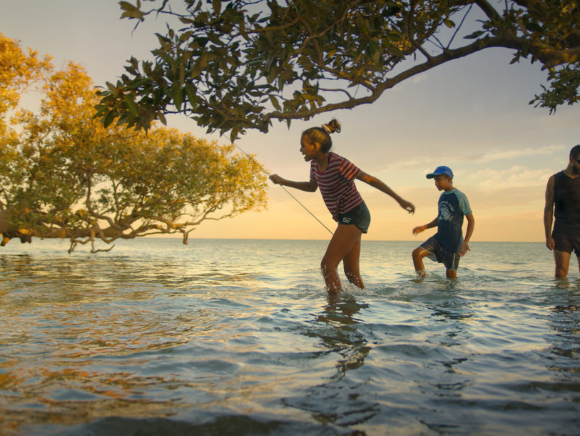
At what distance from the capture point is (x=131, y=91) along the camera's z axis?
3.96 m

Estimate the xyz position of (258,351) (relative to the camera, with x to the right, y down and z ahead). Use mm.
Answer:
(-234, 997, 3233)

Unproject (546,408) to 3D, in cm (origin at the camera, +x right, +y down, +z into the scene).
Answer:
(129, 96, 215)

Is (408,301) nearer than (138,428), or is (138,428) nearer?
(138,428)

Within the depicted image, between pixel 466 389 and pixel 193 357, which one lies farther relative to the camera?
pixel 193 357

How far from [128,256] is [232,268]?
37.5 ft

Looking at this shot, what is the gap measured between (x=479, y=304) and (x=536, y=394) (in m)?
3.36

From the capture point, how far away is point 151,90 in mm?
4001

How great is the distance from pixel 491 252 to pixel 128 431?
139ft

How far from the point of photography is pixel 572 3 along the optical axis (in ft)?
13.4

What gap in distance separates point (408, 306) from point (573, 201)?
12.0 feet

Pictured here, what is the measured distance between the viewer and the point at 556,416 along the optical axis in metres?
2.06

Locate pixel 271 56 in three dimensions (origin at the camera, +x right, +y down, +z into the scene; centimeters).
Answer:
(-17, -151, 406)

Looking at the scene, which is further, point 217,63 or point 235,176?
point 235,176

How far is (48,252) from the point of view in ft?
83.8

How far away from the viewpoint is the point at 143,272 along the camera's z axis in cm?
1195

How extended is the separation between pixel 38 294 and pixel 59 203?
12.0 metres

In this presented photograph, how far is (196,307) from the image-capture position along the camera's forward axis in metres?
5.37

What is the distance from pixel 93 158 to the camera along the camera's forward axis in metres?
17.1

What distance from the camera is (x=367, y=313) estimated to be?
476 cm

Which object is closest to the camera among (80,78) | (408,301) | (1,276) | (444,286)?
(408,301)

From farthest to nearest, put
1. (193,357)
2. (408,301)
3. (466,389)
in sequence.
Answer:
(408,301) > (193,357) > (466,389)

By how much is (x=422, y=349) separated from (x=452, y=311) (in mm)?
1884
